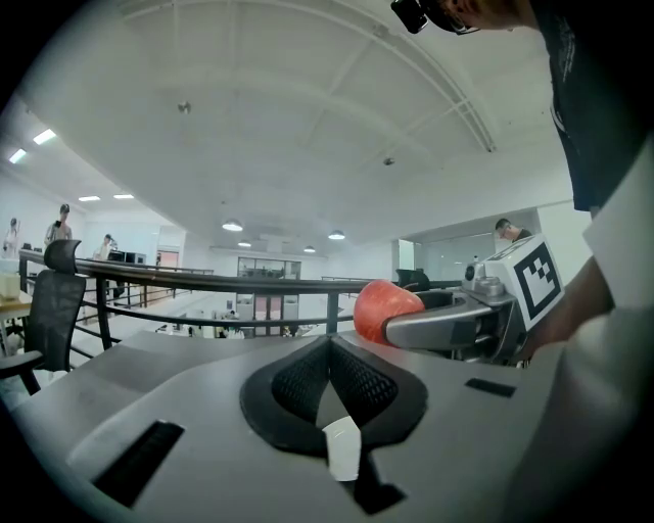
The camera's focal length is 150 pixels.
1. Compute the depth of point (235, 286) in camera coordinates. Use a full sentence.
The estimated depth of point (235, 286) from the camera is 671mm.
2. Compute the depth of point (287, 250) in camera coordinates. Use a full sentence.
The estimated depth of point (287, 250) from the camera is 6081mm.
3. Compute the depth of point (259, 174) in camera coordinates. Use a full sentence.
The estimated depth of point (259, 174) from the camera is 3480mm.
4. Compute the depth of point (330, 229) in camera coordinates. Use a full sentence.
The estimated depth of point (330, 229) from the camera is 5978mm.
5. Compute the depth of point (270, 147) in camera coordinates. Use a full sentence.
The estimated depth of point (270, 147) from the camera is 2711mm.
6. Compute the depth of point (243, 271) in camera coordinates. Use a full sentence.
The estimated depth of point (243, 271) from the camera is 5891mm.
